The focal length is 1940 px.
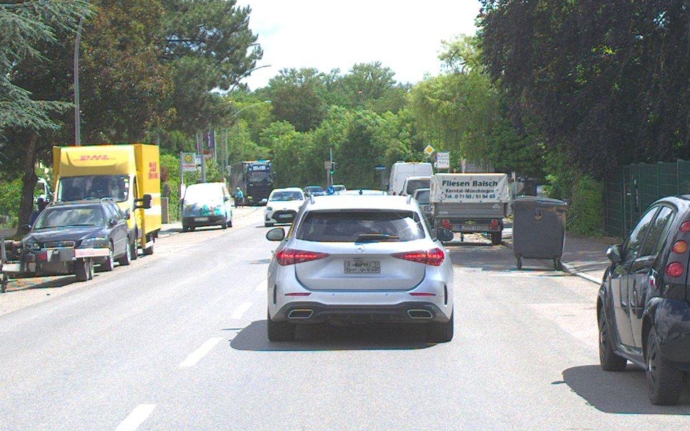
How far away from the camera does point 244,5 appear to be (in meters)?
74.1

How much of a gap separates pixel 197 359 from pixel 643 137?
85.7 ft

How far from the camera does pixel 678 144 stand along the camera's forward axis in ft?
135

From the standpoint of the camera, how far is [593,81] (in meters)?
44.8

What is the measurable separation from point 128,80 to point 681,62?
2762 centimetres

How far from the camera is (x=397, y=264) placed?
17.8m

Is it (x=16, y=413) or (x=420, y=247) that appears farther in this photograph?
(x=420, y=247)

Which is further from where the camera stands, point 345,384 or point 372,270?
point 372,270

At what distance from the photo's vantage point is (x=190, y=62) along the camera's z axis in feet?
217

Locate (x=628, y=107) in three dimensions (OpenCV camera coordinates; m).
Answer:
(6.29, -2.39, 43.02)

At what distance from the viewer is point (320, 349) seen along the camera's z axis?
18.3 m

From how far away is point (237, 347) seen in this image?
18.5 meters

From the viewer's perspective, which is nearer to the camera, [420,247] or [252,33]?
[420,247]

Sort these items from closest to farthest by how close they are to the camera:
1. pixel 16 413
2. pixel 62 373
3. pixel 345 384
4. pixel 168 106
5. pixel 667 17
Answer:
pixel 16 413 < pixel 345 384 < pixel 62 373 < pixel 667 17 < pixel 168 106

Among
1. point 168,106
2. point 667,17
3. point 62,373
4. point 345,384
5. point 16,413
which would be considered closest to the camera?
point 16,413

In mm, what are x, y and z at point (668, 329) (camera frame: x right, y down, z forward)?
(2299, 806, 13782)

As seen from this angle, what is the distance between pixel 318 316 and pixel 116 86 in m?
48.1

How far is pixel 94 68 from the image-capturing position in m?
61.4

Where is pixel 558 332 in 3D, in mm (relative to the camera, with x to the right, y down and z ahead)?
(2213, 1205, 20130)

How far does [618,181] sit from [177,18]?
26994 mm

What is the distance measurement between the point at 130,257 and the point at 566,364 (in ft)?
77.6

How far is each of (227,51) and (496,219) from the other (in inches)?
1064

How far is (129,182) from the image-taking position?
47.2m
